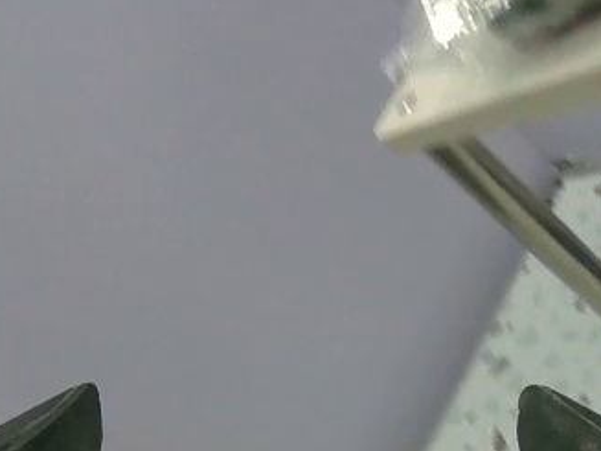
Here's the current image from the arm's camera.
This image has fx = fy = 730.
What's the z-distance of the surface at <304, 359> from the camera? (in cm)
72.2 cm
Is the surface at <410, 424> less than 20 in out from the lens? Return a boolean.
false
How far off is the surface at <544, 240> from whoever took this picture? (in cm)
41.3 cm
